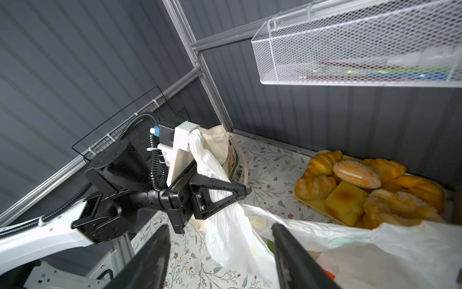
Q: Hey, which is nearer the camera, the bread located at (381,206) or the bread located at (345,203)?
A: The bread located at (381,206).
